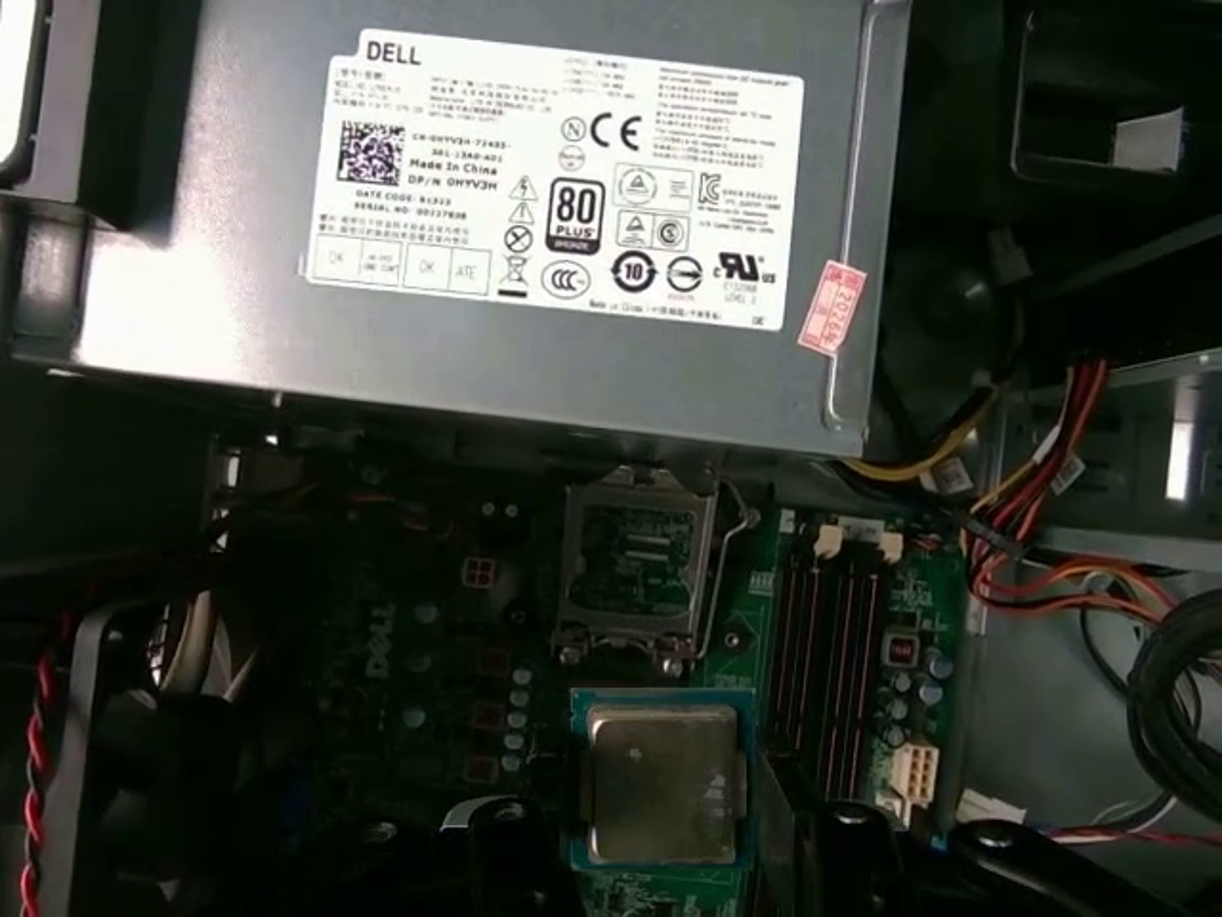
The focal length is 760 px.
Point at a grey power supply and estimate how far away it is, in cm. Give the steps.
Pixel: (562, 214)
Endpoints: (180, 162), (885, 229)
Size in the image = sqrt((885 - 180)^2 + (229 - 162)^2) = 708 px
True size ≈ 11.5 cm
Distance = focal length * true size / size in the image = 760 * 11.5 / 708 = 12.3 cm
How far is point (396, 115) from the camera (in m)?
0.122
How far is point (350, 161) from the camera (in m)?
0.121
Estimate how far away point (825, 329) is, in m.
0.124
